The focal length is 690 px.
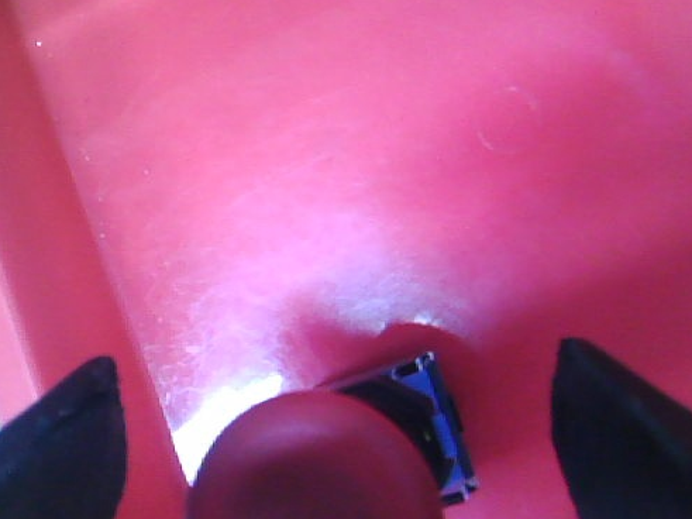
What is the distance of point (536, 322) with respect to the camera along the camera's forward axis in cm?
16.9

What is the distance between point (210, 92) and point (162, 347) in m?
0.070

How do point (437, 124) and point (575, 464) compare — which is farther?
point (437, 124)

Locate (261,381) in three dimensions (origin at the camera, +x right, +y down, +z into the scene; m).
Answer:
(-0.022, 0.031, 0.180)

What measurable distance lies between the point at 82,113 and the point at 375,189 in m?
0.086

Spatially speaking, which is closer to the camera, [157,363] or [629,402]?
[629,402]

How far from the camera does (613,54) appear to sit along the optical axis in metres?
0.167

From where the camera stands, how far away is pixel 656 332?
0.164 m

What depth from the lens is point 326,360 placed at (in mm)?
178

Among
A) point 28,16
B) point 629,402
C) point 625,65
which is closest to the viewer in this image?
point 629,402

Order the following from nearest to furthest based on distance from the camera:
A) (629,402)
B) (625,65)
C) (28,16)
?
(629,402) → (625,65) → (28,16)

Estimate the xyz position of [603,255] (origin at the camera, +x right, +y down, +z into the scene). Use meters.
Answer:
(0.061, -0.001, 0.167)

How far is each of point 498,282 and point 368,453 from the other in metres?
0.085

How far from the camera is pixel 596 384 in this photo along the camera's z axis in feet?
0.328

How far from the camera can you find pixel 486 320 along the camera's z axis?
17.1 cm

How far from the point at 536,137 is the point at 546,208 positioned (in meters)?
0.018

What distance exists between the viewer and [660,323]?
0.164 m

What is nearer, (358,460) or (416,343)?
(358,460)

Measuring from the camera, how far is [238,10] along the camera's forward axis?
0.186 meters

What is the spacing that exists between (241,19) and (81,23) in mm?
48

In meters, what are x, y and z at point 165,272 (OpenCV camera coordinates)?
(-0.049, 0.004, 0.187)

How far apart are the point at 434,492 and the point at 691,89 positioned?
0.390ft

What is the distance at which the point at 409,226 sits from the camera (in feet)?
0.576
